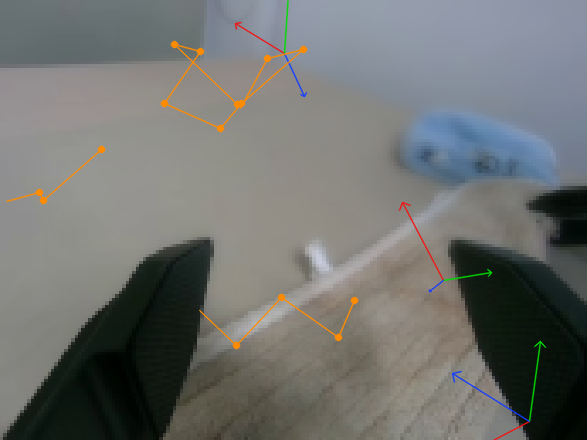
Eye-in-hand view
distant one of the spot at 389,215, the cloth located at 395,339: spot at 389,215
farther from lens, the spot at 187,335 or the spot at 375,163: spot at 375,163
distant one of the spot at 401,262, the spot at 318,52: spot at 318,52
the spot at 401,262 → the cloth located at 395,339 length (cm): 7.0
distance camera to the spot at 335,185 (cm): 32.6
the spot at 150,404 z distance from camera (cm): 6.3
